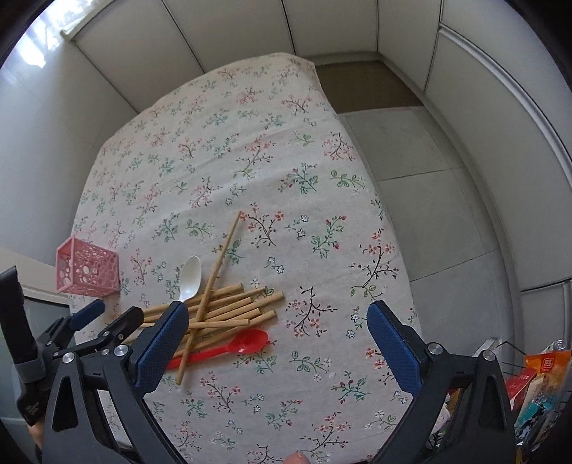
(1) How far is point (425, 209) from where the picture was taken?
Solution: around 0.52 meters
(2) How far is point (330, 390) from where the picture was taken?
Solution: around 0.19 meters
(3) How far is point (239, 183) from where the picture was taken?
Solution: around 0.28 meters
(4) How far is point (261, 134) from where the picture was taken?
Solution: around 0.31 meters
